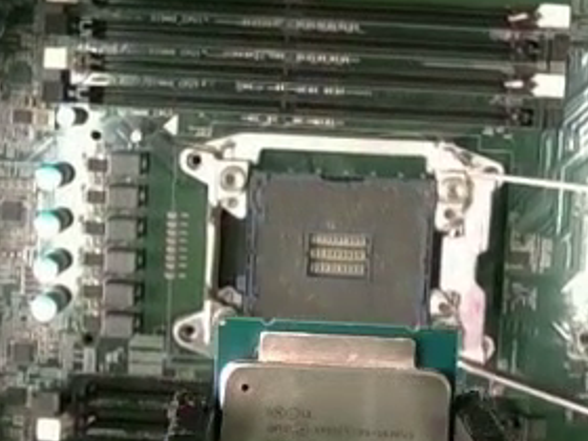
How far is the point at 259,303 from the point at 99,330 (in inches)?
2.09

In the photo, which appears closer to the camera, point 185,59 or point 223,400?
point 223,400

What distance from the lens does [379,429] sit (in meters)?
0.154

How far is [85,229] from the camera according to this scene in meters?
0.269

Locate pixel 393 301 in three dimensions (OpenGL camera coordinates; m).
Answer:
(0.032, -0.026, -0.270)

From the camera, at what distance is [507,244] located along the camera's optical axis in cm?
27.0

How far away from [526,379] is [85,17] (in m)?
0.182

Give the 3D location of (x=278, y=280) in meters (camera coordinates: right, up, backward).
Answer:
(-0.005, -0.019, -0.270)

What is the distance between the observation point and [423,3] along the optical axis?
25.8cm

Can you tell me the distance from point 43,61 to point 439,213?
0.446 feet

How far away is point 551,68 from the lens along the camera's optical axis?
0.819 feet

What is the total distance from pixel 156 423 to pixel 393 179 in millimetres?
110

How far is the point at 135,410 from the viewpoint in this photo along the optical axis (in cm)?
27.5

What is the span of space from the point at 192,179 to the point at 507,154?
10.1 cm

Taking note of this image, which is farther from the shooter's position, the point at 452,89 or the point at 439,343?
the point at 452,89

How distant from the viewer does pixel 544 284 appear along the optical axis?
272 millimetres

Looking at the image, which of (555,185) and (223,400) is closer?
(223,400)

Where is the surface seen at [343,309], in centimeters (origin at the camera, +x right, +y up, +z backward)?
(1.6, -2.8, -27.1)

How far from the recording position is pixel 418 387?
0.154 m

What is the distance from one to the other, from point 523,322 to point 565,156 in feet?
0.182

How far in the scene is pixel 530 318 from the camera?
0.273 m
